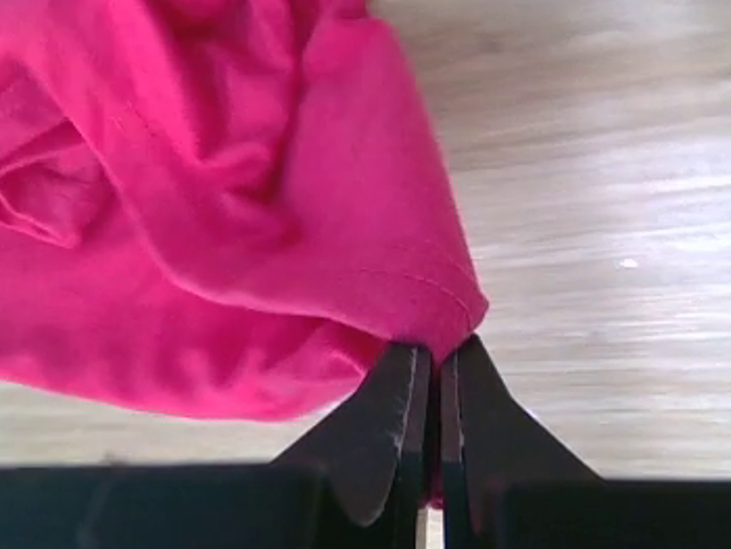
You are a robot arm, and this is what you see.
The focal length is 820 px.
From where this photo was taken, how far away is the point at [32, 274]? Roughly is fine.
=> It's 35 cm away.
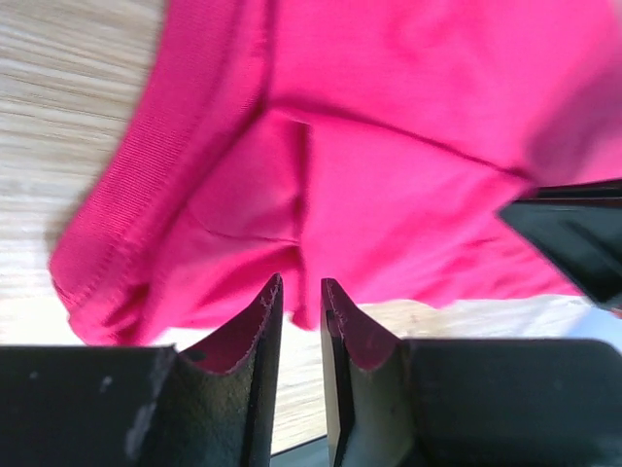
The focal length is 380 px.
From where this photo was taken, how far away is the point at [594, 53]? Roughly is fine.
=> It's 20 cm away.
